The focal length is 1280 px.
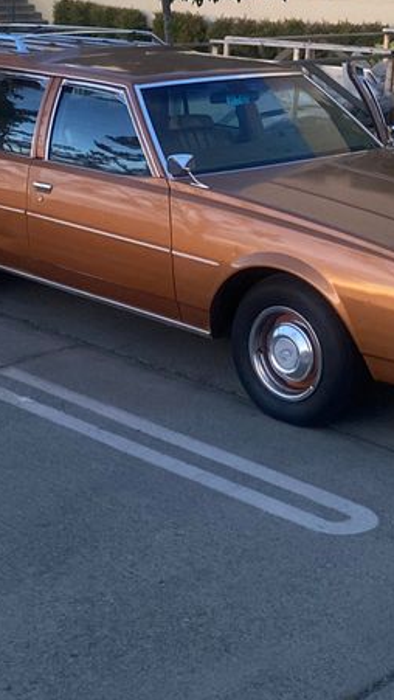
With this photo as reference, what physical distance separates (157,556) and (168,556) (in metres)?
0.04

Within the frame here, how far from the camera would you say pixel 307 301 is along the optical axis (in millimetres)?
5461

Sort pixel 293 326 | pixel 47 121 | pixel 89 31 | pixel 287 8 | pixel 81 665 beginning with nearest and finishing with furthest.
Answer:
pixel 81 665 < pixel 293 326 < pixel 47 121 < pixel 89 31 < pixel 287 8

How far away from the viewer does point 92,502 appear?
498 cm

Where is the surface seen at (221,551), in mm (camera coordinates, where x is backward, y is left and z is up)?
(-4615, -84, -693)

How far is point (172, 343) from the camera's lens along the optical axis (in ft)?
22.7

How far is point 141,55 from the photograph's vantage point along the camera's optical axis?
706cm

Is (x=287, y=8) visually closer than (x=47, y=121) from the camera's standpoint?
No

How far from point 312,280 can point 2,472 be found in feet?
4.85

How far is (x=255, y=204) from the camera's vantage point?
226 inches

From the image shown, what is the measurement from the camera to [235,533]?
4750 millimetres

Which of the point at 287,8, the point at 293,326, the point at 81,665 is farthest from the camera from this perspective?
the point at 287,8

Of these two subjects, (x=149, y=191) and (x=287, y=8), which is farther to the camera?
(x=287, y=8)

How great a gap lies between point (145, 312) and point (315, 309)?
116cm

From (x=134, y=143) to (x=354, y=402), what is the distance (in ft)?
5.43

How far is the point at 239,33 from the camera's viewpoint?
2713 centimetres

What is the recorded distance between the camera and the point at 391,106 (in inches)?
541

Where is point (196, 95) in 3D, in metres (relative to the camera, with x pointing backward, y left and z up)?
(-6.47, 0.00, 1.30)

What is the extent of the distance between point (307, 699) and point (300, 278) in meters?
2.14

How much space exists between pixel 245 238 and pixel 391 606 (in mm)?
1940

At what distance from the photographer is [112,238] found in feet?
20.5

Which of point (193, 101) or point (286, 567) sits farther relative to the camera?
point (193, 101)

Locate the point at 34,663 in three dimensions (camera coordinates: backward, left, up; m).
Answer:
(-3.90, 0.47, -0.90)
